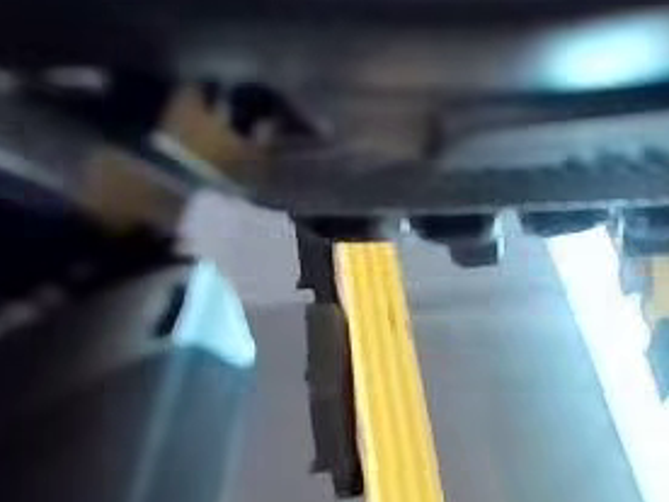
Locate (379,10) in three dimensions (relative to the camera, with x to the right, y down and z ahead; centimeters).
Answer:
(0.3, -1.6, 5.3)

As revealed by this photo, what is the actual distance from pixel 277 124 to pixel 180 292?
17mm

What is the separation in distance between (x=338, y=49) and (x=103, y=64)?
0.018m

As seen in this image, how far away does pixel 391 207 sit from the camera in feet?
0.250

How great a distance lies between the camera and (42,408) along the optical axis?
0.054 m

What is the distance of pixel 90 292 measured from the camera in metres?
0.058

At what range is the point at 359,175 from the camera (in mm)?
69

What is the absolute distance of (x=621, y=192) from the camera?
0.068 metres

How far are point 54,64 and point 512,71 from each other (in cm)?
3.4

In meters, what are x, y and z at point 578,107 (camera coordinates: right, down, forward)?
(0.019, -0.011, 0.057)

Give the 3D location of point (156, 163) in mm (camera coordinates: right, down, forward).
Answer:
(-15, -7, 67)

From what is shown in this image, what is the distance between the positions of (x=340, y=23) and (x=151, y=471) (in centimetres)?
4.0

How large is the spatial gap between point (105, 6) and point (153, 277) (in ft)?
0.067

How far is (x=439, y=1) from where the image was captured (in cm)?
5.2

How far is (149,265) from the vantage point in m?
0.064

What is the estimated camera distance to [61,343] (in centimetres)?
5.5

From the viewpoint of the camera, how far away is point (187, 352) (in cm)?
6.8
